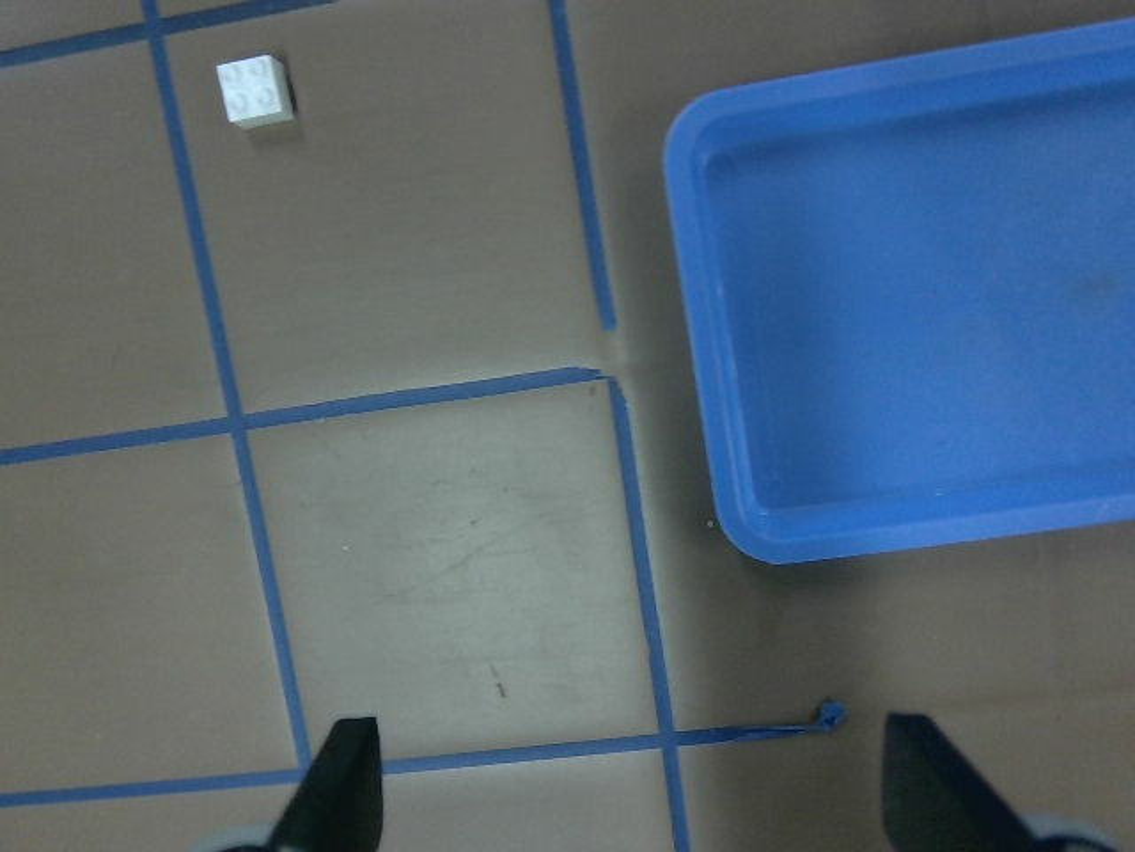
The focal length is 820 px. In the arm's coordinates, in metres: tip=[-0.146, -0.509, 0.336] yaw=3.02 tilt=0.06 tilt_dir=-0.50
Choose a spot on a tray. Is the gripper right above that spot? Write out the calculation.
Tray: at (905, 231)
Where the gripper would land: (628, 470)
Error right in the image ≈ 0.161 m
Error up in the image ≈ 0.139 m
Image right, in the arm's axes = (cos(yaw), sin(yaw)) = (cos(3.02), sin(3.02)) = (-0.993, 0.121)
Image up, in the arm's axes = (-sin(yaw), cos(yaw)) = (-0.121, -0.993)
Move = error right * image right + error up * image up = 0.161 * (-0.993, 0.121) + 0.139 * (-0.121, -0.993) = (-0.177, -0.119) m
Target = tip + move = (-0.146, -0.509) + (-0.177, -0.119) = (-0.323, -0.628) m
Length of the move = sqrt((-0.177)^2 + (-0.119)^2) = 0.213 m
Lined up (within 0.02 m)? 0.213 >= 0.02, so no
